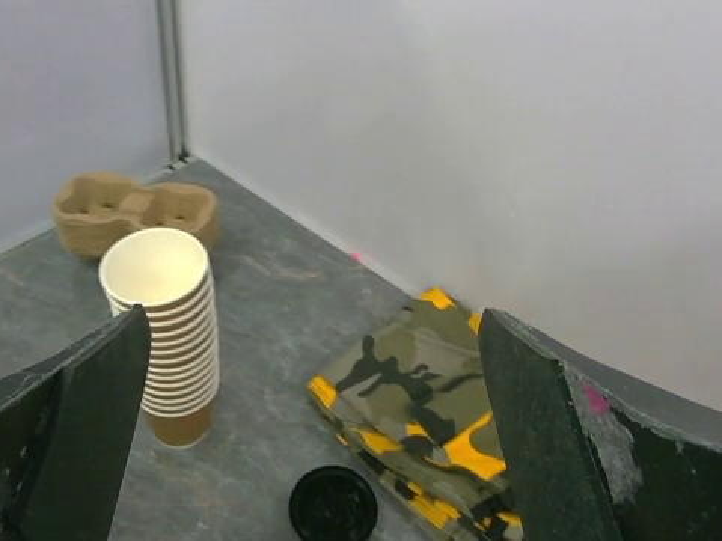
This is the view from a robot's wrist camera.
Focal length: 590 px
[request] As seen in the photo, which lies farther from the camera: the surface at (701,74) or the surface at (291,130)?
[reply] The surface at (291,130)
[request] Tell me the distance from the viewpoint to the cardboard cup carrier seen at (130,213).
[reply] 76.4 cm
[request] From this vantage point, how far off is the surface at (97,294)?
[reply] 78.6 cm
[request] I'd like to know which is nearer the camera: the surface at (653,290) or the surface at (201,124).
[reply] The surface at (653,290)
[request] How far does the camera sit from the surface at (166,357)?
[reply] 51.1 cm
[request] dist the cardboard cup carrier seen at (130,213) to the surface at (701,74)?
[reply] 65.6 cm
